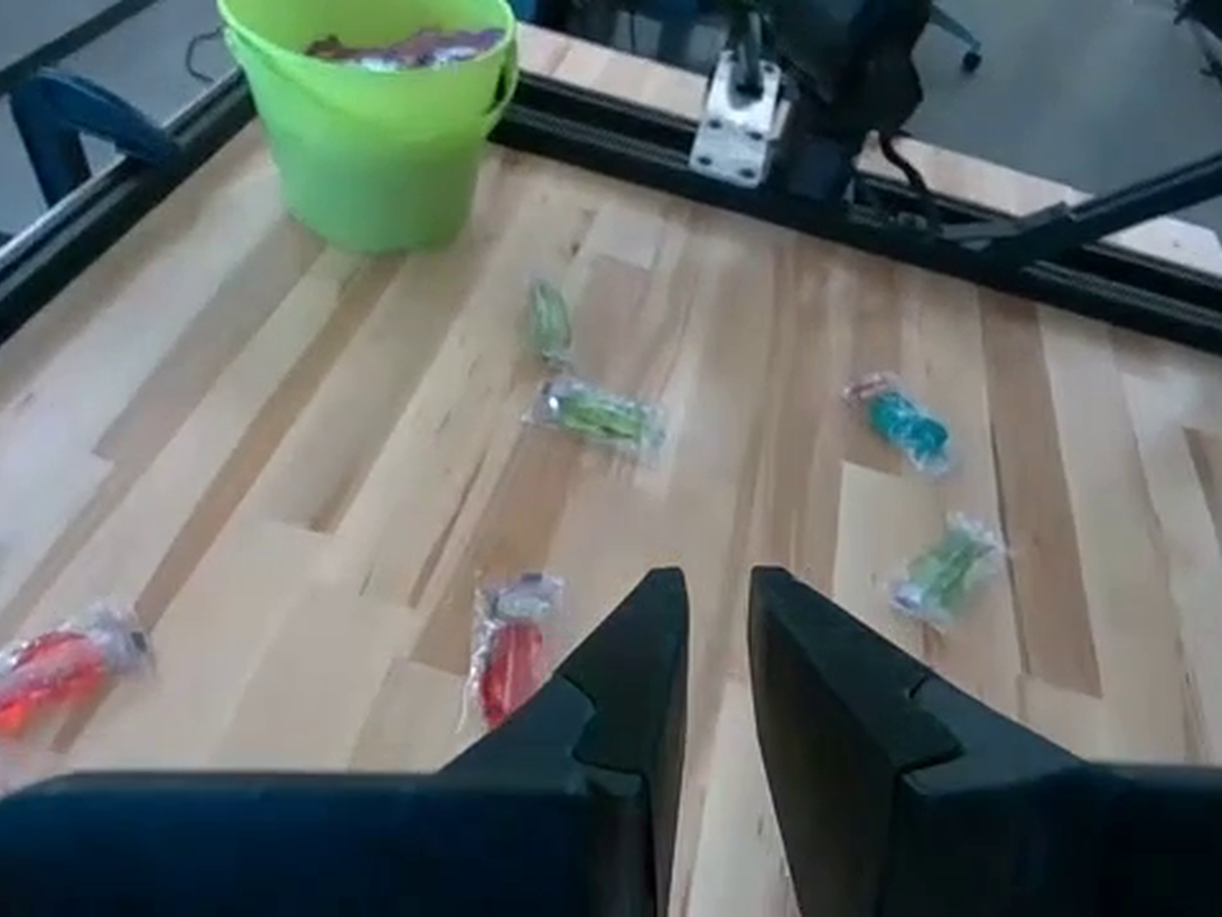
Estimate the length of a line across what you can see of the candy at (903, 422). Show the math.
Actual span ≈ 7.0 cm
Endpoints: (859, 380), (948, 464)
Span in pixels = √((948 - 859)² + (464 - 380)²) = 122 px
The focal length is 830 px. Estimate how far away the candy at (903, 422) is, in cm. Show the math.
Distance = focal length × actual span / span in pixels = 830 × 7.0 / 122 = 47.6 cm
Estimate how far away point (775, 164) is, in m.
0.563
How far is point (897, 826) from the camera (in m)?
0.060
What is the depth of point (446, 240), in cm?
48.9
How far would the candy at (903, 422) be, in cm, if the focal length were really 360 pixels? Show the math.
Distance = focal length × actual span / span in pixels = 360 × 7.0 / 122 = 20.7 cm
